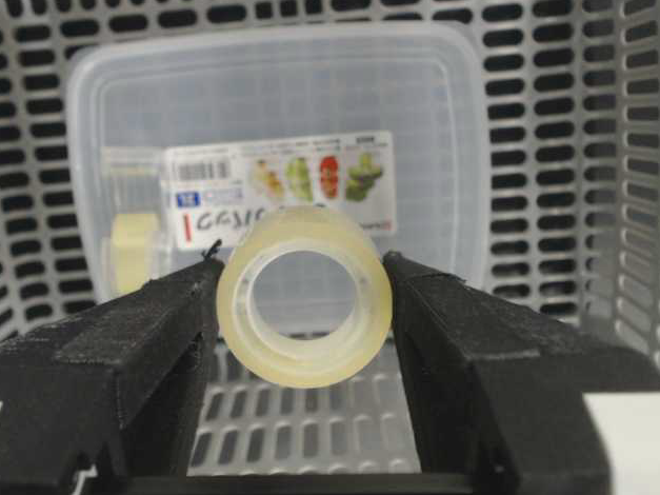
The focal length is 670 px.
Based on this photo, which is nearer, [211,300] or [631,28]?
[211,300]

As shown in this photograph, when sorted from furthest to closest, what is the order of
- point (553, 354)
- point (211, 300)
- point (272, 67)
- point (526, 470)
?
point (272, 67) > point (211, 300) > point (553, 354) > point (526, 470)

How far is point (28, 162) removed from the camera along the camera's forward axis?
14.69 inches

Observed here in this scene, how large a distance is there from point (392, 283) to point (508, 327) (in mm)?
43

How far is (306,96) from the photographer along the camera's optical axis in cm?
33.0

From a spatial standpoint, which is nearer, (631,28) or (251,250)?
(251,250)

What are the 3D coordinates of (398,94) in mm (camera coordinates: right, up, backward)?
(34, 75, -330)

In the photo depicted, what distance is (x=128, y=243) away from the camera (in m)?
0.312

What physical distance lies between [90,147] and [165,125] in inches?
1.54

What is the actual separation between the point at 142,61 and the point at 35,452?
0.268 meters

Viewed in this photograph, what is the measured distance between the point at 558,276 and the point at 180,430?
13.47 inches

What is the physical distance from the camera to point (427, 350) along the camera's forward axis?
0.391 feet

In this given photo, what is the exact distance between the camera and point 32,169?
374 millimetres

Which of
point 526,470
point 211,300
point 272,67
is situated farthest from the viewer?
point 272,67

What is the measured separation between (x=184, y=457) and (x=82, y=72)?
9.71 inches

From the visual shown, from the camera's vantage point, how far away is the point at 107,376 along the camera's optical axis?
9.3cm

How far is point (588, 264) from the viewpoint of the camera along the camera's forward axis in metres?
0.430

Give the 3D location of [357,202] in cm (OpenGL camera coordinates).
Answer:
(1.4, 2.3, -34.1)

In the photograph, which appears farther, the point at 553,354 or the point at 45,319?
the point at 45,319

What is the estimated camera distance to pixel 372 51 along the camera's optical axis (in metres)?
0.325

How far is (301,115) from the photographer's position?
0.331 metres

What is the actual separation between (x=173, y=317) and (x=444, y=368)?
0.161 feet

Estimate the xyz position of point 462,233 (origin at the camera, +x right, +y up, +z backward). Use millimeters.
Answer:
(68, 7, -347)
